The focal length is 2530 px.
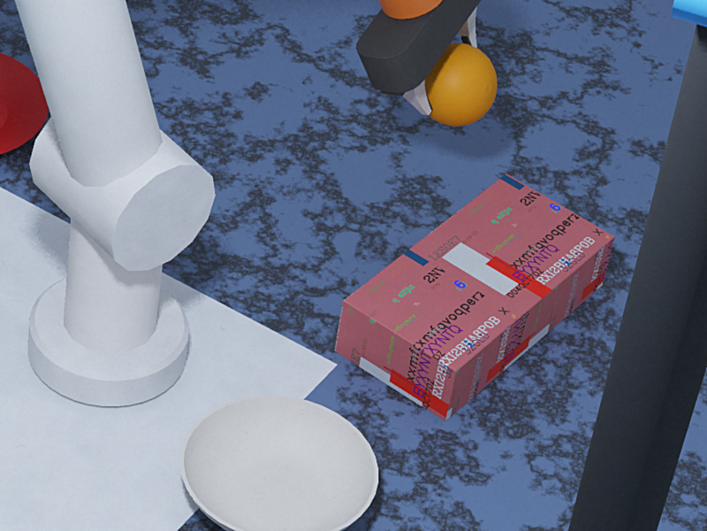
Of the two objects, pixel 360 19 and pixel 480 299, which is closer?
pixel 480 299

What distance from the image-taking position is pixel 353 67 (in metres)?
2.264

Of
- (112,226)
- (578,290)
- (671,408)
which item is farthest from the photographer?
(578,290)

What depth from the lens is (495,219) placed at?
6.708 ft

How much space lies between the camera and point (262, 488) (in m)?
1.861

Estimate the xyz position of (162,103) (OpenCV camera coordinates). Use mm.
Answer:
(-166, -140, 2190)

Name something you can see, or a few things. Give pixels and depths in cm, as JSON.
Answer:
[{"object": "bowl", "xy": [278, 466], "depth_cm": 187.9}]

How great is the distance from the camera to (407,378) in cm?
194.6

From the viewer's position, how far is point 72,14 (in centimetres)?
164.4

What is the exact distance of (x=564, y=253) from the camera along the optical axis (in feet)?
6.642

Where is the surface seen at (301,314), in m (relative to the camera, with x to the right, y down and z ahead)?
(-0.041, 0.039, 2.013)

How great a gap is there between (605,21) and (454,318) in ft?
1.706

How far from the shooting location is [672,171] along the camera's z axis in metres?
1.207

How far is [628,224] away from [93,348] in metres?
0.506

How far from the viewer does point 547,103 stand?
2260 mm

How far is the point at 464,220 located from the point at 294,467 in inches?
10.95

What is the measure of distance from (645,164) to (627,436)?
87.6cm

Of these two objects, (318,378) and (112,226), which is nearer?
(112,226)
